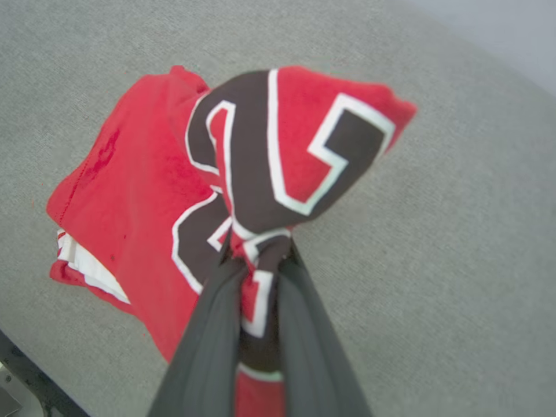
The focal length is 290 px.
Identify the one closer to the camera: the spot at pixel (x=49, y=145) or the spot at pixel (x=490, y=152).
the spot at pixel (x=49, y=145)
Using depth, how far is the spot at pixel (x=83, y=123) from the spot at pixel (x=467, y=361)? No need to be exact.
36 cm
What distance separates the spot at pixel (x=50, y=343) from the camera? No need to be exact.
20 cm
